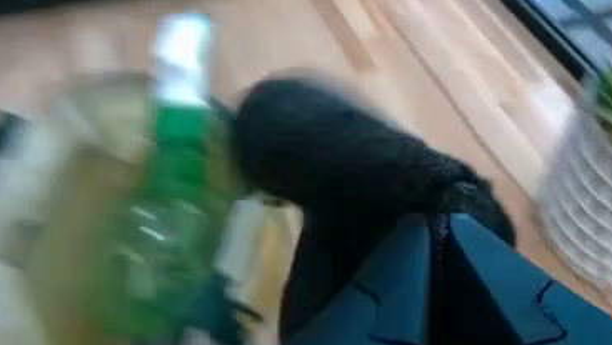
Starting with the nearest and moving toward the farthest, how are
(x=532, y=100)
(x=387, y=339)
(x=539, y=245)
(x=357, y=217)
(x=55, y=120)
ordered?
1. (x=387, y=339)
2. (x=357, y=217)
3. (x=55, y=120)
4. (x=539, y=245)
5. (x=532, y=100)

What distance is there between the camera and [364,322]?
0.065 metres

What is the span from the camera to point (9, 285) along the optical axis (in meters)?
0.281

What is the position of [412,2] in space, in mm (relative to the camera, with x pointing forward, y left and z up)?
(605, -122, 195)

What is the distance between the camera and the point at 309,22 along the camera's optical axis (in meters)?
0.588

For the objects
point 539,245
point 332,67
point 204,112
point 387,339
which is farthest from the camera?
point 332,67

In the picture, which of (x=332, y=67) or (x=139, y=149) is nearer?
(x=139, y=149)

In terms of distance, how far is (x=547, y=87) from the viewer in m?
0.512

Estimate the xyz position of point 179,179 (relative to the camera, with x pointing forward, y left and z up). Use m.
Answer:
(0.279, 0.060, -0.003)

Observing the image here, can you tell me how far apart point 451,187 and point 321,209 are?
0.030 metres

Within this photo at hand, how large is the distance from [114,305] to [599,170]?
0.920ft

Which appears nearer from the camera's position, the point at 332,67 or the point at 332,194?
the point at 332,194

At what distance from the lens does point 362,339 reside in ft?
0.201

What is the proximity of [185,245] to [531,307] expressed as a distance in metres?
0.221

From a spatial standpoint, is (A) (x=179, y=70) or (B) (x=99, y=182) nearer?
(A) (x=179, y=70)

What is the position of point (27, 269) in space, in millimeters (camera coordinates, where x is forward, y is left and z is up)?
(289, 133, -46)

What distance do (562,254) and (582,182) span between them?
78mm

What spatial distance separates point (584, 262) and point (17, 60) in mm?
538

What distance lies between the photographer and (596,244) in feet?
1.140

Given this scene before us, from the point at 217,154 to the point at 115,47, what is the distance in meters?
0.340

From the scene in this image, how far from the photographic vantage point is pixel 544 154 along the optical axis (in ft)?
1.508

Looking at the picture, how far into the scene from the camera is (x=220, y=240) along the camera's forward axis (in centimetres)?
26.7

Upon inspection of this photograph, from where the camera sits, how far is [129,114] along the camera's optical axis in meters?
0.321
